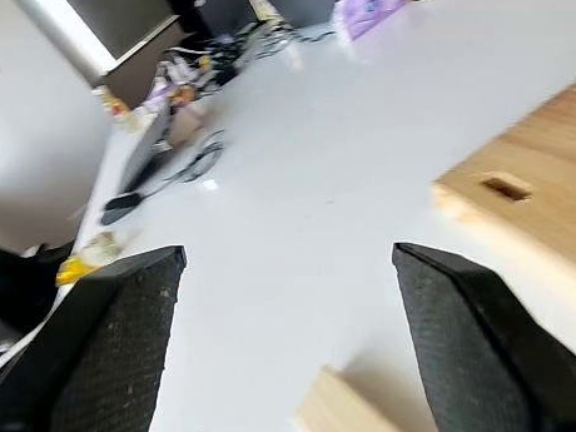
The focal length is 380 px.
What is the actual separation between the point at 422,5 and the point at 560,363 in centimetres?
74.2

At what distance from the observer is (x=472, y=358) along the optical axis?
0.209ft

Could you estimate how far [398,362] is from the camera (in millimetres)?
229

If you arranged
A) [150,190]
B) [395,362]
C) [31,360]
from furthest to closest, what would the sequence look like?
1. [150,190]
2. [395,362]
3. [31,360]

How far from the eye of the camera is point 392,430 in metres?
0.191

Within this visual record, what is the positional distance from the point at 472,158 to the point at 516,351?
0.260 m

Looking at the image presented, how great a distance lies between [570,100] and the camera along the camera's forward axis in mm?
279

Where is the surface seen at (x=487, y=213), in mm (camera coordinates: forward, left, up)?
(247, -127, 1)

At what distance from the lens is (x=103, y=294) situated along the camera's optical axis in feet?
0.215

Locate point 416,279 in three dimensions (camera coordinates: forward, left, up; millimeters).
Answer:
(89, -30, -15)

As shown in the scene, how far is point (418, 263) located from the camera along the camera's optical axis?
86 mm

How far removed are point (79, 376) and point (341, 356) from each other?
223 millimetres

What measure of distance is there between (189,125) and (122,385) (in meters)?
0.901

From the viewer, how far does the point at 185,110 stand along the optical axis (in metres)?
0.902

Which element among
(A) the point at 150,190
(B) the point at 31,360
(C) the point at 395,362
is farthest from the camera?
(A) the point at 150,190

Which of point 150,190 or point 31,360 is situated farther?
point 150,190

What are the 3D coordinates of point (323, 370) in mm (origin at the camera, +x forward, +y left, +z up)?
(249, -24, -102)

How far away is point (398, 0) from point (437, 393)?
2.540 feet

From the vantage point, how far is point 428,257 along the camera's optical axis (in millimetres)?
86

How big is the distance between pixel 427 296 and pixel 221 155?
25.73 inches

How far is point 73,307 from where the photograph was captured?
6.3 cm
